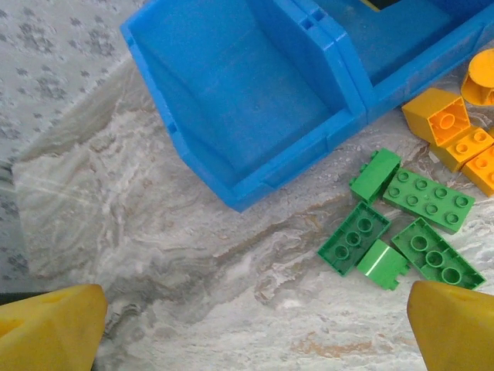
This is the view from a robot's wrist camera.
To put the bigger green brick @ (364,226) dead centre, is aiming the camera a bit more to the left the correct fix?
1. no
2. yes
1
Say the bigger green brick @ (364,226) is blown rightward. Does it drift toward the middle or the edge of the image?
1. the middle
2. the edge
2
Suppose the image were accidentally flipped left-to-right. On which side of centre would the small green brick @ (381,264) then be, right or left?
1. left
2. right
1
